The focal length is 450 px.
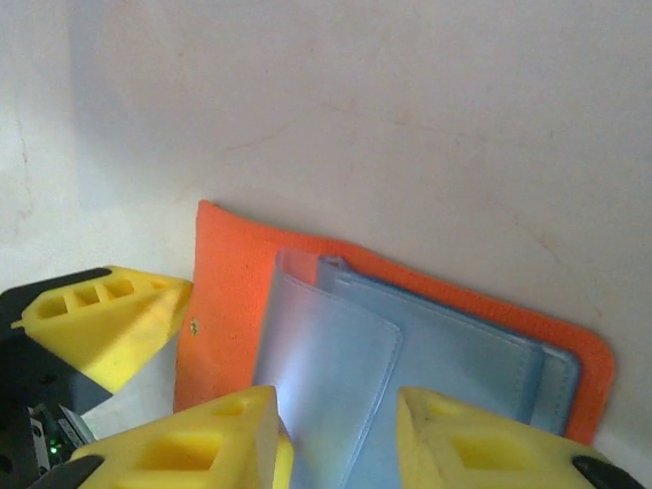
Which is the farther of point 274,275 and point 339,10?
point 274,275

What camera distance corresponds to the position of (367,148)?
0.399ft

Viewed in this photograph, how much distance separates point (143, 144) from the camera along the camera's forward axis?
20.8cm

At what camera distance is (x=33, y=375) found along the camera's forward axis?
0.525ft

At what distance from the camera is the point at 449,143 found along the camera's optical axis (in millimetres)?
105

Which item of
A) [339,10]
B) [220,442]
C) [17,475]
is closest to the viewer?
[220,442]

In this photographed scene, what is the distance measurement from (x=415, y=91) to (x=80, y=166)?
9.03 inches

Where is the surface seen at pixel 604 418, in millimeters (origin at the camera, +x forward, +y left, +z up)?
(92, -58, -36)

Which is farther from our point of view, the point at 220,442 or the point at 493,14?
the point at 493,14

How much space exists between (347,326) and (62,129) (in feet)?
0.803

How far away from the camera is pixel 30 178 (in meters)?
0.342

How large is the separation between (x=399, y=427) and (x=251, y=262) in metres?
0.084

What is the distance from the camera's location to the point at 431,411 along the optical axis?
0.079m

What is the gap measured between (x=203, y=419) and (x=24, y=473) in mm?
121

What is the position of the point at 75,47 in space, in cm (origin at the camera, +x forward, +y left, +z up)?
(24.2, 13.5, 10.6)

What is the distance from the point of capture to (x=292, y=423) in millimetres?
153

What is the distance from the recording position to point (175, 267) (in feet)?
0.679

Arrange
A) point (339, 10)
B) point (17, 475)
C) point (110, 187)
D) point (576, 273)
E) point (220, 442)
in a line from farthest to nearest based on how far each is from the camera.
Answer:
point (110, 187) → point (17, 475) → point (339, 10) → point (576, 273) → point (220, 442)

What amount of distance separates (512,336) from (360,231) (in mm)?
50

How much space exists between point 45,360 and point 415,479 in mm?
143

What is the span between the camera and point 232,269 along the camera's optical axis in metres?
0.164

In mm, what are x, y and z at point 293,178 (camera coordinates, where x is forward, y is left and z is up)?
(143, 10, 21)
